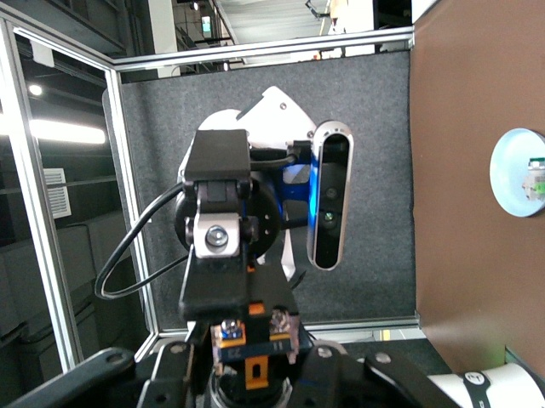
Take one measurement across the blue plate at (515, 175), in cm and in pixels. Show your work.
Real size ≈ 18.5 cm
Edge pixels: (517, 128), (517, 216)
Size in the image = 216 − 128 = 88 px
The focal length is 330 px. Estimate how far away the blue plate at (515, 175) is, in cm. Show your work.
Distance = focal length × real size ÷ size in the image = 330 × 18.5 ÷ 88 = 69.4 cm
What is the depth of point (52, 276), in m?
0.865
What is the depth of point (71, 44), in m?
1.026
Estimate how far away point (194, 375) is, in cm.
10.1
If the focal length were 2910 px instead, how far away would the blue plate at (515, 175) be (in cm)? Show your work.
Distance = focal length × real size ÷ size in the image = 2910 × 18.5 ÷ 88 = 611.8 cm
